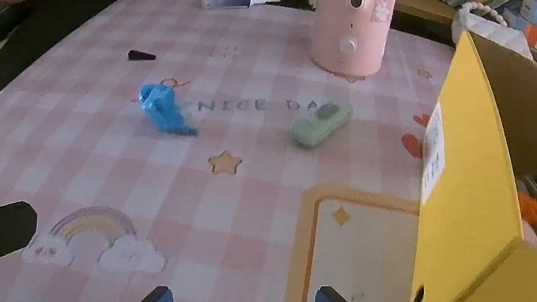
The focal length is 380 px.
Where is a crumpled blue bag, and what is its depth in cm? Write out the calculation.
Location: (164, 111)
Edge pixels: (149, 120), (178, 104)
Apparent size = √((178 - 149)² + (120 - 104)²) = 33 px
Real size ≈ 2.7 cm
Distance from the camera = focal length × real size / apparent size = 380 × 2.7 / 33 = 31.1 cm
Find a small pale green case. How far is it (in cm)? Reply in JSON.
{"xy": [322, 124], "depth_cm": 30.5}
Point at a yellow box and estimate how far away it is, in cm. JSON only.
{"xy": [479, 212], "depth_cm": 15.3}
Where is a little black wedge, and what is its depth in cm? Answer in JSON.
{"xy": [141, 56], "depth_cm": 40.2}
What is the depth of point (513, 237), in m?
0.112
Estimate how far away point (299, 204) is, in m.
0.271
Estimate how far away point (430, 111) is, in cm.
36.1
